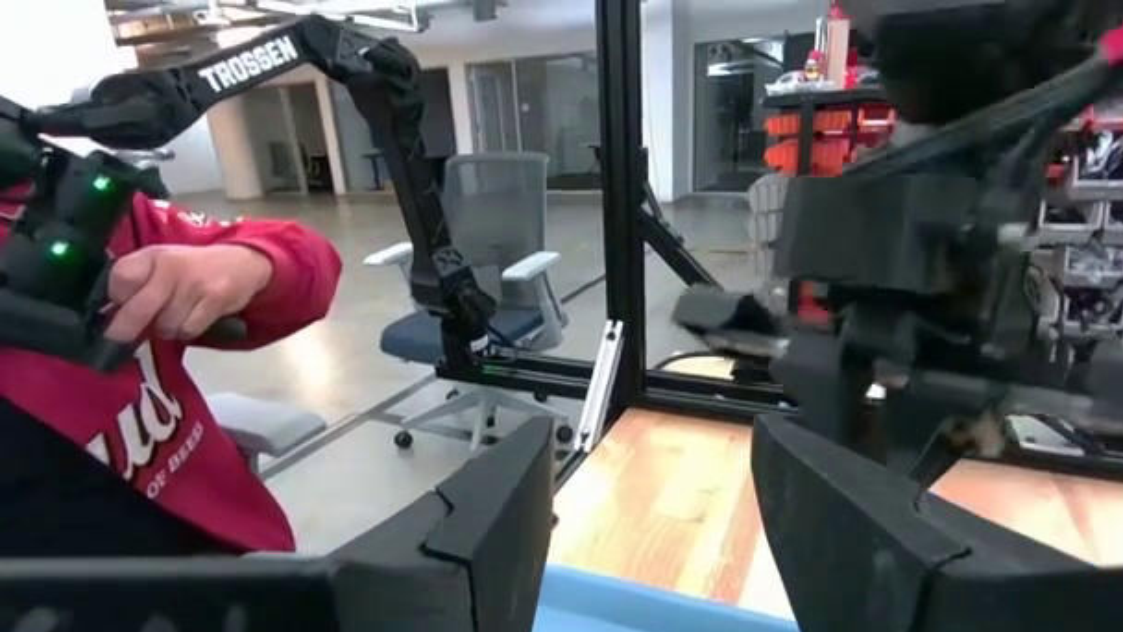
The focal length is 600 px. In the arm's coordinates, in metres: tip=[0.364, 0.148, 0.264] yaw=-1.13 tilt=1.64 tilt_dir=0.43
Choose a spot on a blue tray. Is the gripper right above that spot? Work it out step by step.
Blue tray: pixel (610, 619)
Spot straight below the gripper: below the picture
Offset right in the picture ~ -0.013 m
Offset up in the picture ~ 0.239 m
Picture right, in the arm's axes = (cos(yaw), sin(yaw)) = (cos(-1.13), sin(-1.13)) = (0.427, -0.904)
Picture up, in the arm's axes = (-sin(yaw), cos(yaw)) = (0.904, 0.427)
Move = offset right * picture right + offset up * picture up = -0.013 * (0.427, -0.904) + 0.239 * (0.904, 0.427) = (0.211, 0.114) m
Goal = tip + move = (0.364, 0.148) + (0.211, 0.114) = (0.575, 0.262) m
Length of the move = sqrt(0.211**2 + 0.114**2) = 0.240 m
Lined up (within 0.02 m)? 0.240 >= 0.02, so no
